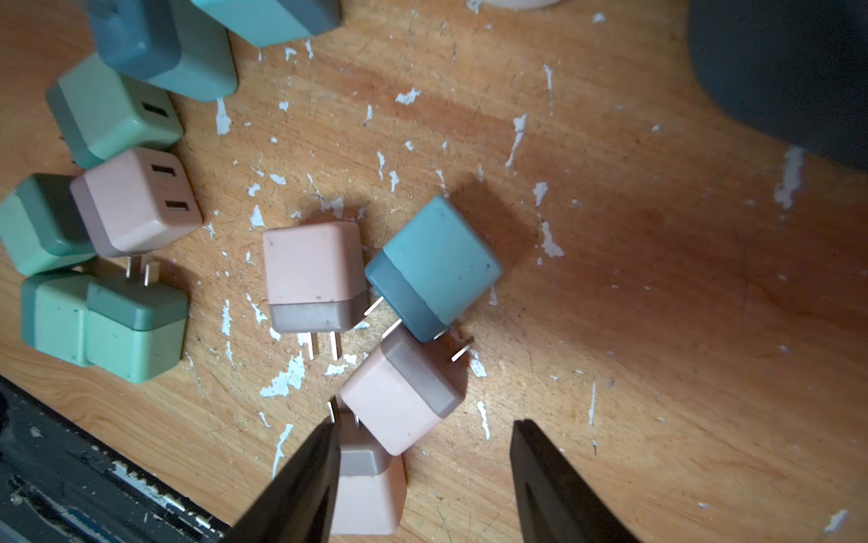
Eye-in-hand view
### In camera terms, does the TCP go up or down to point at the teal plug near (436, 263)?
Up, as the camera sees it.

### Where is the teal plug near (436, 263) left-right relative to the gripper fingers, and how far, in mm?
Roughly 4 mm right for the teal plug near (436, 263).

